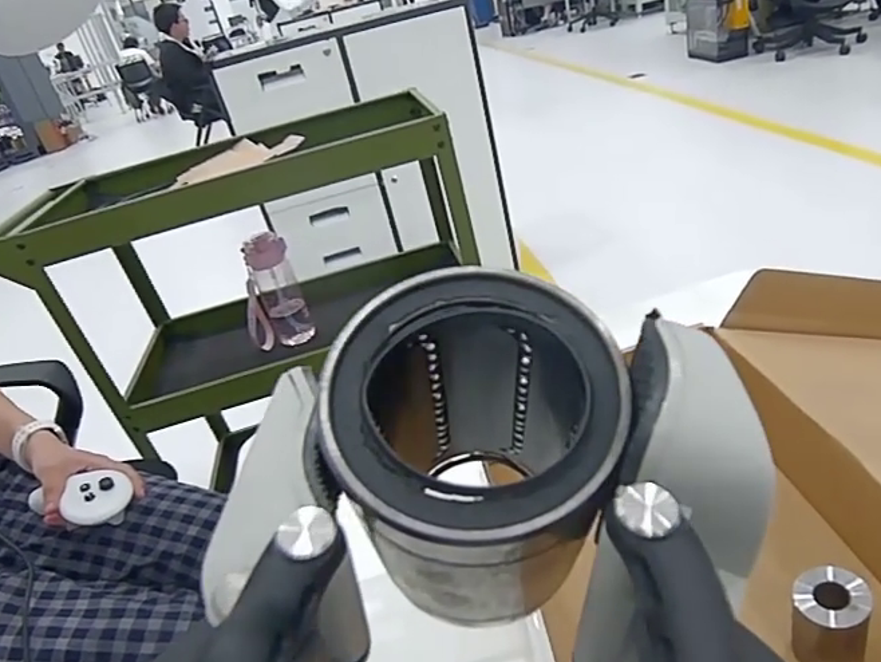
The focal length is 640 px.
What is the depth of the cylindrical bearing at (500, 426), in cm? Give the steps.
True span ≈ 5.0 cm
Opposite edges: (358, 510), (623, 355)
Apparent span = √((623 − 358)² + (510 − 355)²) = 307 px
Distance = focal length × true span ÷ apparent span = 640 × 5.0 ÷ 307 = 10.4 cm
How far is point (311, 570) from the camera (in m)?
0.083
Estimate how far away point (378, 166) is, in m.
0.952
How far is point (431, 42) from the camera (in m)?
1.807
